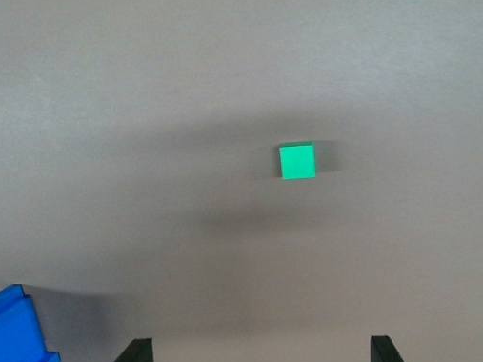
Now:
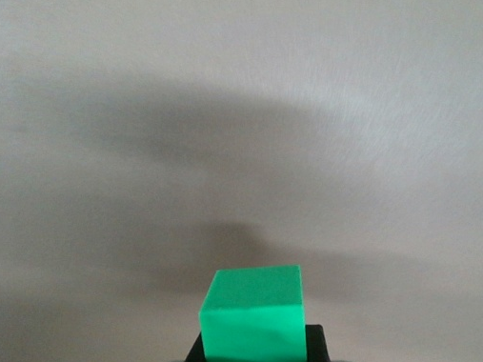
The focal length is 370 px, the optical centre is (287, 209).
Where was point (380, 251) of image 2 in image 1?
[373, 86]
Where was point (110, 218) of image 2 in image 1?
[232, 119]
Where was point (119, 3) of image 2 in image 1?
[206, 9]
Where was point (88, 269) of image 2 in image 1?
[229, 150]
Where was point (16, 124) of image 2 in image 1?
[177, 88]
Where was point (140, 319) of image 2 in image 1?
[262, 170]
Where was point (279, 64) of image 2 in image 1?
[288, 7]
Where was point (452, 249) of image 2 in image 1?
[413, 71]
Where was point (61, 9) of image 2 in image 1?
[181, 23]
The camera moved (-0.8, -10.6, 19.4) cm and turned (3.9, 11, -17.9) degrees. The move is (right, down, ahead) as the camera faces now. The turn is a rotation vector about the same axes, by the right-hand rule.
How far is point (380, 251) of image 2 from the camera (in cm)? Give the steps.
Match in image 1: (373, 86)
Lens distortion: small
With the camera's turn undone = (373, 86) rotated by (-3.9, -11, 17.9) degrees = (329, 136)
Disparity in y = 136 − 251 = -115 px
Pixels from centre = 136 − 209 = -73 px
Depth = (focal length × move down − pixels from centre × move ahead) / disparity = (370 × (-10.6) − (-73) × 19.4) / (-115) = (-3922 − (-1416.2)) / (-115) = -2505.8 / (-115) = 21.8 cm
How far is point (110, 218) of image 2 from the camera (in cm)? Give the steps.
Match in image 1: (232, 119)
Lens distortion: small
With the camera's turn undone = (232, 119) rotated by (-3.9, -11, 17.9) degrees = (187, 118)
Disparity in y = 118 − 218 = -100 px
Pixels from centre = 118 − 209 = -91 px
Depth = (focal length × move down − pixels from centre × move ahead) / disparity = (370 × (-10.6) − (-91) × 19.4) / (-100) = (-3922 − (-1765.4)) / (-100) = -2156.6 / (-100) = 21.6 cm
